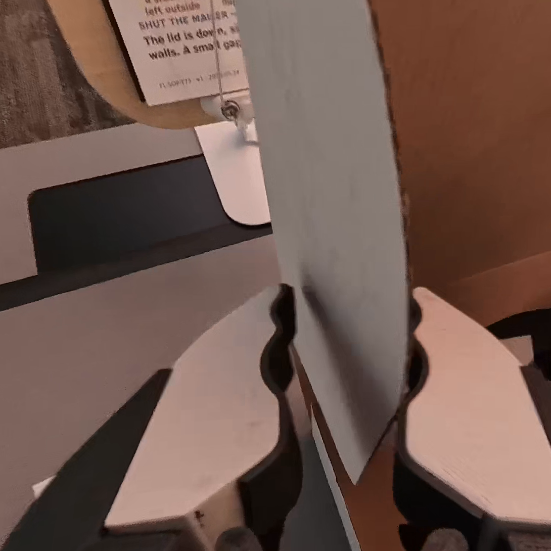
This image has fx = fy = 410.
- Give me the depth of the surface at 238,341. Measure in cm. No need to be exact. Just the number.
= 10
- How far does the camera sit from the surface at 183,536 (cm)? No need to be exact. Just the number.
= 6
- Tell me how far into the scene the surface at 243,172 sits, measured from the camera. Measure in cm. No need to be exact. Just the number.
= 44
- Length of the straight line joining the surface at 17,102 and the surface at 238,341 (cm)? No need to be exact. Just the number.
= 181
- In terms of distance to the camera, which is greater: the surface at 17,102 or the surface at 523,382?
= surface at 17,102
- Estimate how far from the lens the surface at 266,7 is. Measure in cm. No need to be exact. Just the number.
= 9
- Along the viewing direction, how far away is the surface at 320,418 (cm)? No need to be exact. Just the number.
= 28
